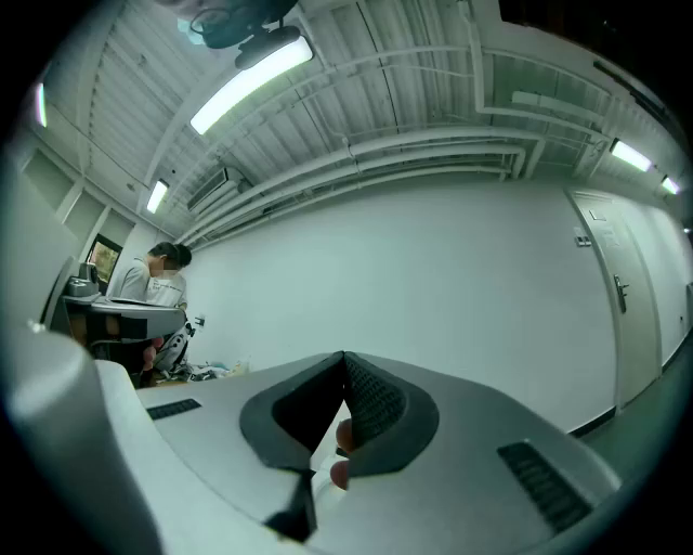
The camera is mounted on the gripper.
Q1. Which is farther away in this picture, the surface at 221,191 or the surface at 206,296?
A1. surface at 206,296

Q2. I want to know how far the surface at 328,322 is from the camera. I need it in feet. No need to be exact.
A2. 4

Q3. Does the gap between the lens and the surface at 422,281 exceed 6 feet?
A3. no

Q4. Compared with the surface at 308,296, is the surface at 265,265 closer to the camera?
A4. no

